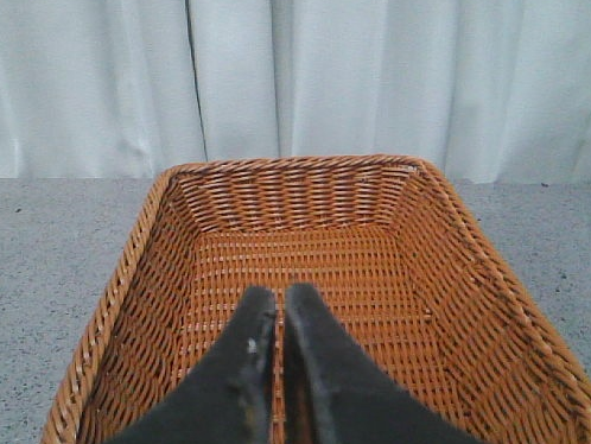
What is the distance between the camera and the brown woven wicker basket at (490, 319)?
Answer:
347 millimetres
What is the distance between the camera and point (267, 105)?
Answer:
606 millimetres
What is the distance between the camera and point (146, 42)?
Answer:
570 millimetres
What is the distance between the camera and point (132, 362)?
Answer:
328 millimetres
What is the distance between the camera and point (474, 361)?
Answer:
345 millimetres
